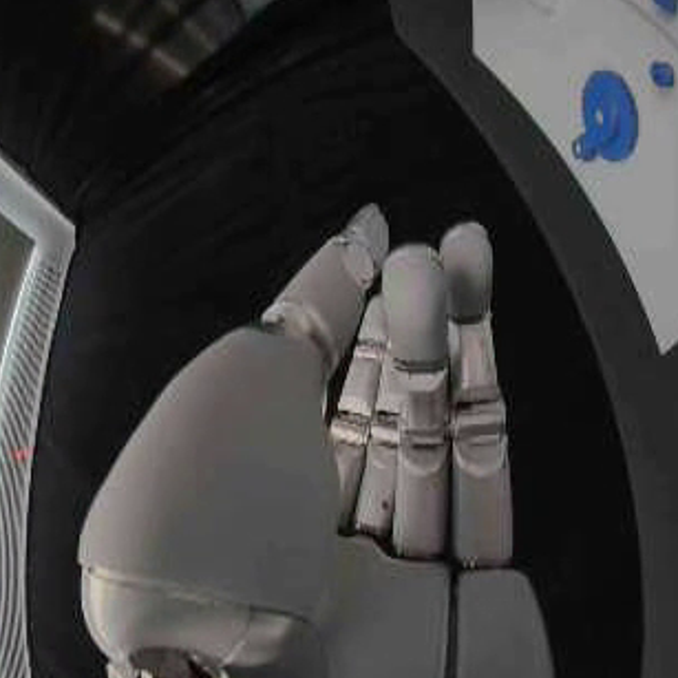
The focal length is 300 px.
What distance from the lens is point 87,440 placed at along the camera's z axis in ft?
2.53

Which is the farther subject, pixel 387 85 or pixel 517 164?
pixel 387 85

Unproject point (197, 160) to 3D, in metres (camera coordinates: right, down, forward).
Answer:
(-0.525, -0.563, 0.994)

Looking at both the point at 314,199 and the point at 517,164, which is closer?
the point at 517,164

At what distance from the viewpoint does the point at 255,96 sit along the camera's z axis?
101.4cm

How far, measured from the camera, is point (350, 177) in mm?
763

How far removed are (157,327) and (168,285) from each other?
0.380 feet

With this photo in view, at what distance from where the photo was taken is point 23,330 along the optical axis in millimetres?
891

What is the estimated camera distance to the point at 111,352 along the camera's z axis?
84.6 centimetres

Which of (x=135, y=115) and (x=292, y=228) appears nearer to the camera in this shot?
(x=292, y=228)

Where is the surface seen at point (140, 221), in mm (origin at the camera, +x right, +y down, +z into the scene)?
(-787, -394, 1002)

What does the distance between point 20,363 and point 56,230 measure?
2.024 feet

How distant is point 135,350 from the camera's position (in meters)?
0.81

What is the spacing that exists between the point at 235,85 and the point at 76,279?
104.9cm

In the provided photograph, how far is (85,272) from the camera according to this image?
1.06 meters

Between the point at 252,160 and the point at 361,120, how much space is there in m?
0.36

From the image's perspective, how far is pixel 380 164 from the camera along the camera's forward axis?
29.48 inches

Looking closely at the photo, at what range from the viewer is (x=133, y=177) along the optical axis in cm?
113.7

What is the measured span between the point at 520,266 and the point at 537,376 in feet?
0.61

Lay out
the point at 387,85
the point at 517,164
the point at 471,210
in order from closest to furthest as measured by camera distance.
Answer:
1. the point at 517,164
2. the point at 471,210
3. the point at 387,85

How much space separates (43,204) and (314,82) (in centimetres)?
147.9

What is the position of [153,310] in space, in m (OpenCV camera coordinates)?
(-0.587, -0.080, 0.833)

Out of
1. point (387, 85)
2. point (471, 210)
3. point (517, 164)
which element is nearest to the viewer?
point (517, 164)
